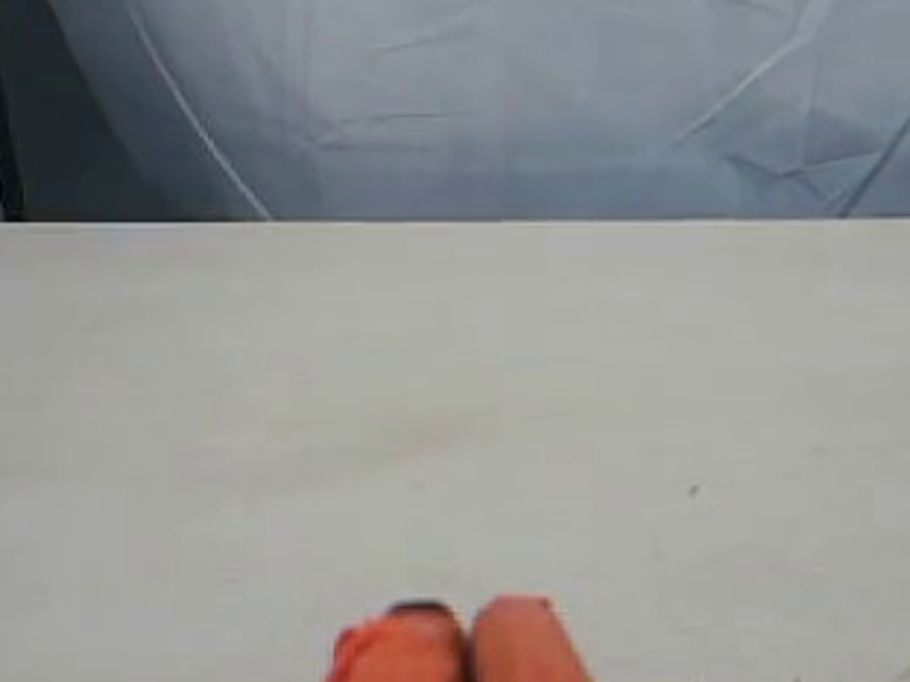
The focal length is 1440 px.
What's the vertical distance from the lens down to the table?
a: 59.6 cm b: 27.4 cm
b
